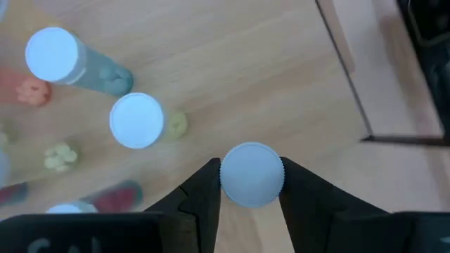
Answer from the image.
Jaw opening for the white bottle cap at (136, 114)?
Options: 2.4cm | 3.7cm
2.4cm
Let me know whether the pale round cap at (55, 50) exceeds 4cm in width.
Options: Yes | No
No
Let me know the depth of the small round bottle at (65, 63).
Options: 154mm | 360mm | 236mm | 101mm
101mm
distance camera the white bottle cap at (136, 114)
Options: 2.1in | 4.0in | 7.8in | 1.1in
4.0in
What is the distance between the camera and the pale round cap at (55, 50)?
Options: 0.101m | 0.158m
0.101m
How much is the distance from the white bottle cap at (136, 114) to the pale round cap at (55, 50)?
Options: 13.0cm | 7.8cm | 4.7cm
4.7cm
